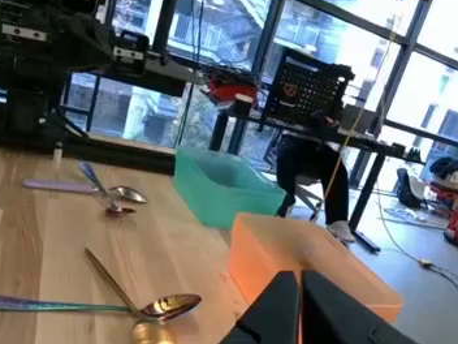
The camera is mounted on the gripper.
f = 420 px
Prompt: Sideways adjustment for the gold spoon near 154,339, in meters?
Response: Roughly 0.098 meters left.

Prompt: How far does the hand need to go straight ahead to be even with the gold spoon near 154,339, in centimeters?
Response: 19.6 centimeters more.

